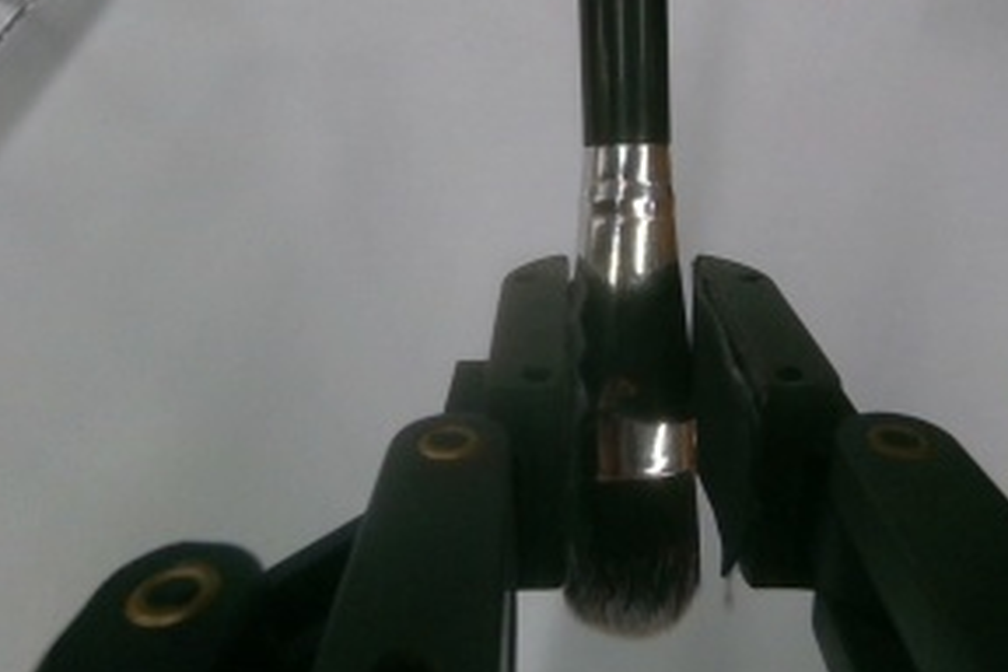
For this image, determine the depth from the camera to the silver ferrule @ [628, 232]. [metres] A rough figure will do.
0.08 m
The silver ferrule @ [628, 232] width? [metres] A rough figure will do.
0.01 m
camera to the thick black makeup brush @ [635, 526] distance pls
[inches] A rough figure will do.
3 in
